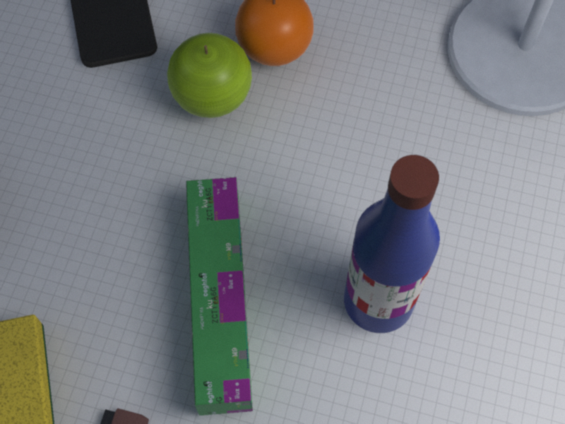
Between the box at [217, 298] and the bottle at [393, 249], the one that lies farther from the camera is the box.
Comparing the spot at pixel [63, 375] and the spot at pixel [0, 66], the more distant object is the spot at pixel [0, 66].
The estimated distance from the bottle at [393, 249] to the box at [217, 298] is 7.0 in.
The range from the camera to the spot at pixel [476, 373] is 28.7 in.
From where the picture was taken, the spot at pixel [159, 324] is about 29.4 in away.
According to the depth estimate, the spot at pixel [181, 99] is 31.1 in from the camera.
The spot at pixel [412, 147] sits 32.1 in from the camera.
